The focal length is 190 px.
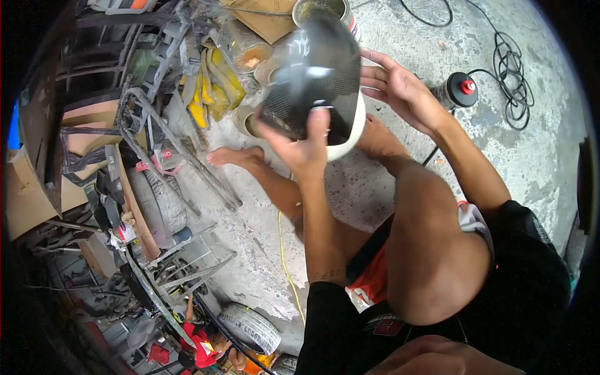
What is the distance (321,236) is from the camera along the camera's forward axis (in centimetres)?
34.0

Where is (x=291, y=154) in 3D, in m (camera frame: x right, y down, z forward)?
(-0.011, -0.043, 0.269)

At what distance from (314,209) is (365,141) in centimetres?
26.8

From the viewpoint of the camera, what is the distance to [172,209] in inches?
43.74

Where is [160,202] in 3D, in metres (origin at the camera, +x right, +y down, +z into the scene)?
(-0.922, 0.117, 1.038)

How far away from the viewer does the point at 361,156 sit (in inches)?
25.50

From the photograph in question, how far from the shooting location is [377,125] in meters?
0.47

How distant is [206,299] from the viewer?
1594 mm

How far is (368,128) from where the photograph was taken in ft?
1.57

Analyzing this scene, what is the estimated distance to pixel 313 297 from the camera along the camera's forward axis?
0.33 metres

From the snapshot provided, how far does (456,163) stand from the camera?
0.23 metres

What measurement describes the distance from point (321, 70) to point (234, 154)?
1.881 feet

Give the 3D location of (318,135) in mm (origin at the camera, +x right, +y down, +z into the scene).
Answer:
(25, -64, 243)

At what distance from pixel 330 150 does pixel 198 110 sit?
0.75 meters

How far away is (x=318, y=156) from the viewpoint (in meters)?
0.26
